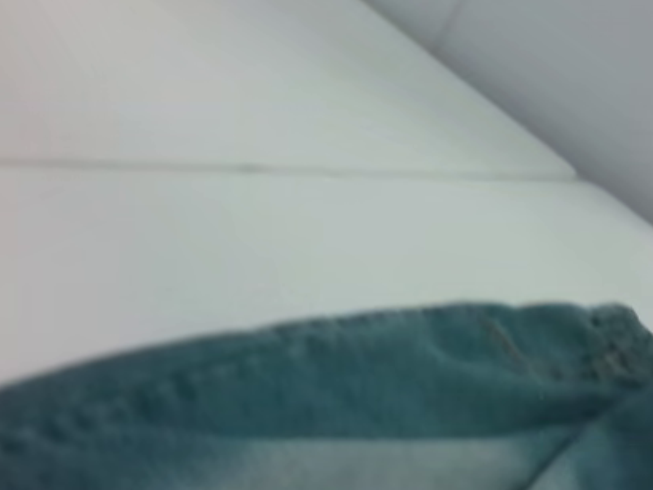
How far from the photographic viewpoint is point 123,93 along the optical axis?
57.9cm

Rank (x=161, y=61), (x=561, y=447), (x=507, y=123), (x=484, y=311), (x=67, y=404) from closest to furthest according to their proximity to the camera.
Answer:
(x=67, y=404) → (x=561, y=447) → (x=484, y=311) → (x=161, y=61) → (x=507, y=123)

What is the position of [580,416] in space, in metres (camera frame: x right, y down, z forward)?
(0.125, 0.084, 0.479)

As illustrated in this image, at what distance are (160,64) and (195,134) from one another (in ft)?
0.299

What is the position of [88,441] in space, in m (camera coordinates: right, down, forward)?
(-0.079, 0.065, 0.321)

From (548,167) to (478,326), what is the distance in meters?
0.418

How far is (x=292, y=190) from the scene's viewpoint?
579 mm

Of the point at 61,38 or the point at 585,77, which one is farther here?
the point at 585,77

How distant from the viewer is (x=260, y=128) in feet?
2.093

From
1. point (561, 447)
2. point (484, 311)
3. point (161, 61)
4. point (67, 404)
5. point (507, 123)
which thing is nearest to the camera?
point (67, 404)

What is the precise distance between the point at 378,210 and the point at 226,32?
241mm

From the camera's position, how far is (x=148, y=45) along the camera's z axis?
2.177ft

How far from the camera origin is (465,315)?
1.671ft

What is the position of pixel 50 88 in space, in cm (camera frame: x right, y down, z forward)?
(-15.3, -8.7, 53.9)

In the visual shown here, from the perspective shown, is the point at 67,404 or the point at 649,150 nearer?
the point at 67,404

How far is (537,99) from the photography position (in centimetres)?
104.5

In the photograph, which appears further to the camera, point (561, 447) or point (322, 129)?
point (322, 129)

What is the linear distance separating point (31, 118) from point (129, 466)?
24.4cm

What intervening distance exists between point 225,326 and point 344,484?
11.1 centimetres

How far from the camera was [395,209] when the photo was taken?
2.070 feet

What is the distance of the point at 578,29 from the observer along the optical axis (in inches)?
39.94

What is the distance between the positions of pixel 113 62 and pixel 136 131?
0.087 metres

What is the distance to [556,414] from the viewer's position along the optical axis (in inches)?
18.49
